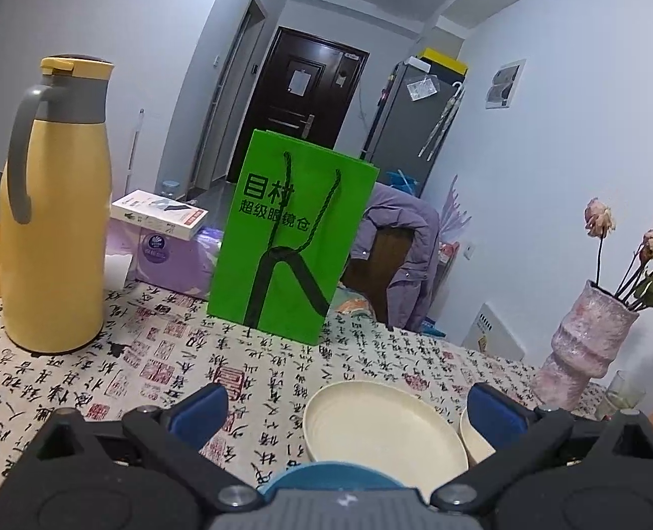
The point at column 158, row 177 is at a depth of 261.2 centimetres.
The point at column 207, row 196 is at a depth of 396.7 centimetres.
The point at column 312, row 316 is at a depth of 54.7 centimetres.
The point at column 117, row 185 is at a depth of 255.1 centimetres.
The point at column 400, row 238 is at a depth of 123.9 centimetres.
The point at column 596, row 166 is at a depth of 110.9 centimetres.
